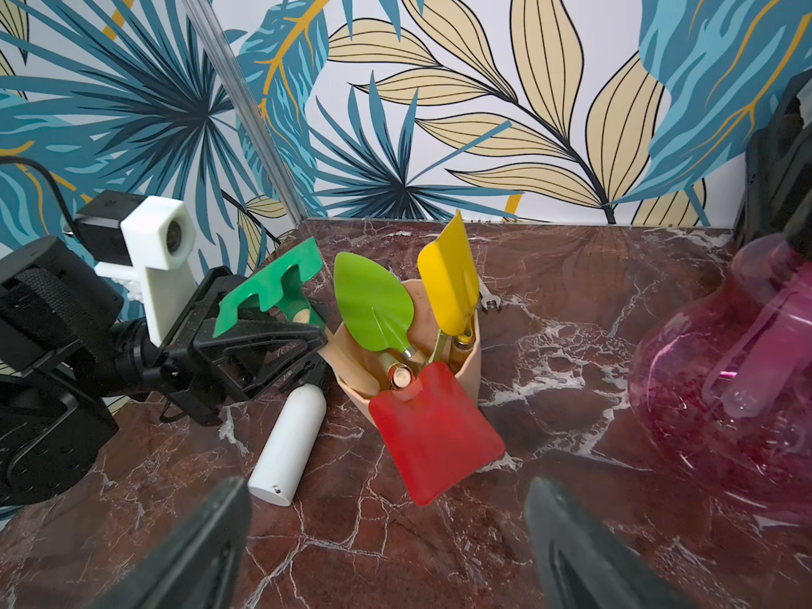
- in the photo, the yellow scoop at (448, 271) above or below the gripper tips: above
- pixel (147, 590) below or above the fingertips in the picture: below
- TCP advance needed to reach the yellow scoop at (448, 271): 16.8 centimetres
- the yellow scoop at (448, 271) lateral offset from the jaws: right by 4.2 centimetres
